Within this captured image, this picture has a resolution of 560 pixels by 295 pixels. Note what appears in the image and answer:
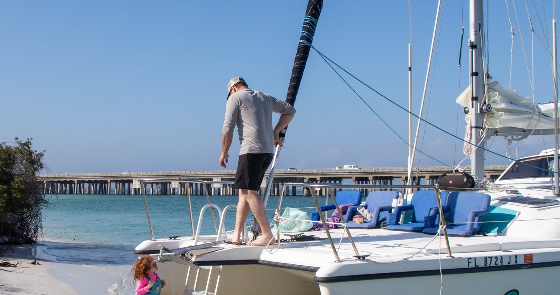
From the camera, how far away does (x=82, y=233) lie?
952 inches

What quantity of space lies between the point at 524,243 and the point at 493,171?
85.9 feet

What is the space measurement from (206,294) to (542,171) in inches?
209

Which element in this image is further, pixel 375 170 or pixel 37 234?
pixel 375 170

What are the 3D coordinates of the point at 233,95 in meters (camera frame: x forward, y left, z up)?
(5.62, 0.44, 0.49)

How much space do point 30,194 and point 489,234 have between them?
40.4 ft

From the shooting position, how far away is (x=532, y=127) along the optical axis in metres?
8.66

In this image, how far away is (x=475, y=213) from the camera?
6.62 metres

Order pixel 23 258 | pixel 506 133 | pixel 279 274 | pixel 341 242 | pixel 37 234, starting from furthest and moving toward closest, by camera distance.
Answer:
pixel 37 234
pixel 23 258
pixel 506 133
pixel 279 274
pixel 341 242

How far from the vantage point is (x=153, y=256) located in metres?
5.81

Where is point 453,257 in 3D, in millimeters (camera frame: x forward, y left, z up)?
(5011, -1422, -908)

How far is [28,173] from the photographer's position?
15.0 meters

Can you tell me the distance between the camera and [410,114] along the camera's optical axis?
8429 millimetres

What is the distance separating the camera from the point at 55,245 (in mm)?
17934

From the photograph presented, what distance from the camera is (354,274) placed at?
451 cm

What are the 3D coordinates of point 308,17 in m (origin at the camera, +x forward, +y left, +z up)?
(6.41, -0.28, 1.35)

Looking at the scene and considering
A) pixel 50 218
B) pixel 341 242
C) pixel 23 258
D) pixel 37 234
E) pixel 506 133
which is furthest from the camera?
pixel 50 218

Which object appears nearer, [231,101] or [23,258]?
[231,101]

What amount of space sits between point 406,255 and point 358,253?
1.55 ft

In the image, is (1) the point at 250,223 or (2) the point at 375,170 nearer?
(1) the point at 250,223

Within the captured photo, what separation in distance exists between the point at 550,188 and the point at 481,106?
4.57 feet

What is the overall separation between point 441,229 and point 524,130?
390 centimetres

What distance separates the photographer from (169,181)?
6.01 m
